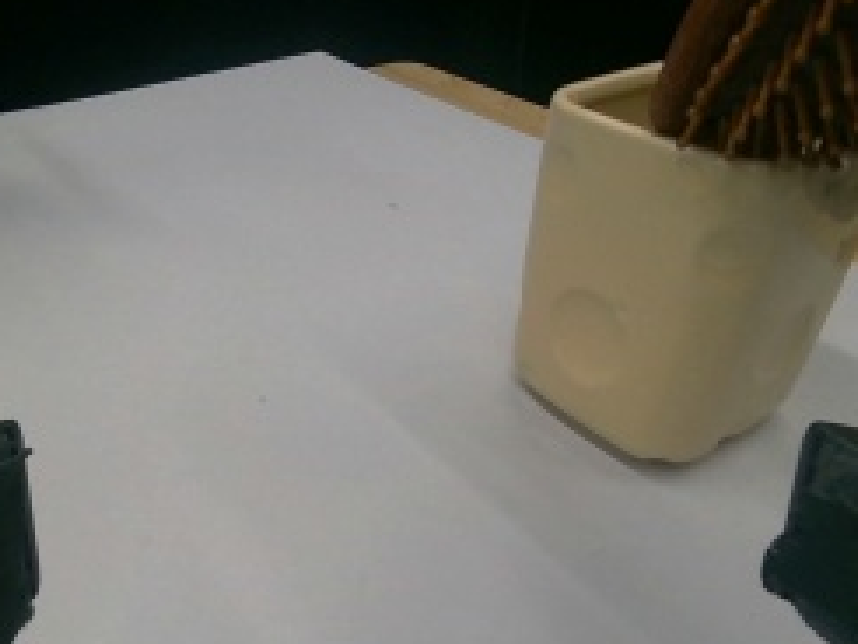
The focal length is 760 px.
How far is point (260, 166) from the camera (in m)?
0.477
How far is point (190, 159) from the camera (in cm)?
48.9
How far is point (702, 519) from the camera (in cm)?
24.3
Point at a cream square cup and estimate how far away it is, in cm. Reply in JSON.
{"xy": [691, 246], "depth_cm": 20.7}
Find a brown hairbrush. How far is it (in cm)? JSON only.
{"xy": [828, 68], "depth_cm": 16.8}
